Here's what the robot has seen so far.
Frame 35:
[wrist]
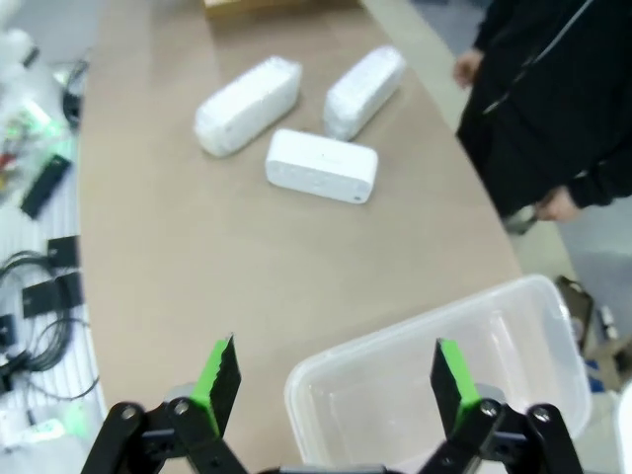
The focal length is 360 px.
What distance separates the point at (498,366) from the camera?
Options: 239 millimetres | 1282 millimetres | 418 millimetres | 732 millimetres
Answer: 418 millimetres
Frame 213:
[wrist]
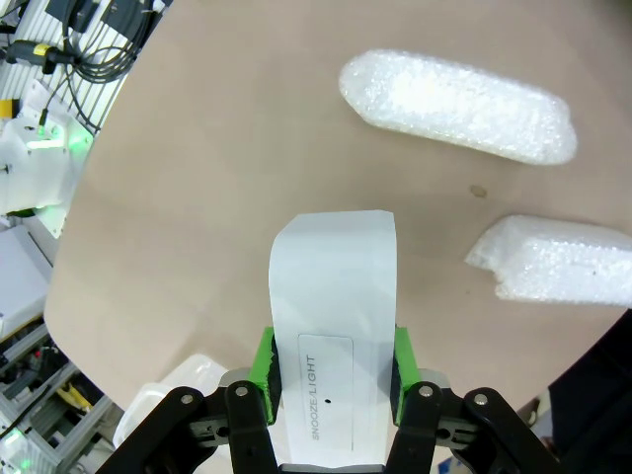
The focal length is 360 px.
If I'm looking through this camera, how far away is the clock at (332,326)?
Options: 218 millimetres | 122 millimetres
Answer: 122 millimetres
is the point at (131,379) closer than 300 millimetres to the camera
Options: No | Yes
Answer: No
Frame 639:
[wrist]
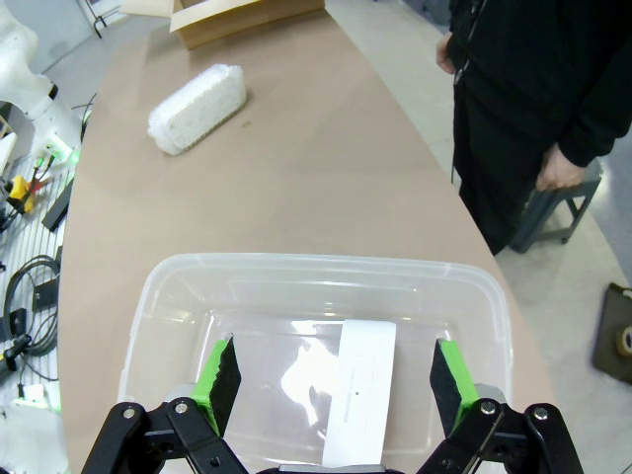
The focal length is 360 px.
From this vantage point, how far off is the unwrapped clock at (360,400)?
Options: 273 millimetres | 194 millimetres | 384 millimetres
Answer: 273 millimetres
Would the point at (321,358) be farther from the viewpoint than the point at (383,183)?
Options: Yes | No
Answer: No
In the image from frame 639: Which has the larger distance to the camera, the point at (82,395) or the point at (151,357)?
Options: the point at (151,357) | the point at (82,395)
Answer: the point at (82,395)
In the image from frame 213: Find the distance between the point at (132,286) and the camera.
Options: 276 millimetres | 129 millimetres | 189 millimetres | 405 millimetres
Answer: 405 millimetres
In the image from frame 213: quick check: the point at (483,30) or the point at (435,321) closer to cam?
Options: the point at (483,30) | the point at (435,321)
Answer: the point at (483,30)
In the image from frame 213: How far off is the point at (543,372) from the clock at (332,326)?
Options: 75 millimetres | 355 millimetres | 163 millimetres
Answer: 355 millimetres
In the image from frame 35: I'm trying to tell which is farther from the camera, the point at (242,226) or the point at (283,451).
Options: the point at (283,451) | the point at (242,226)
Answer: the point at (242,226)
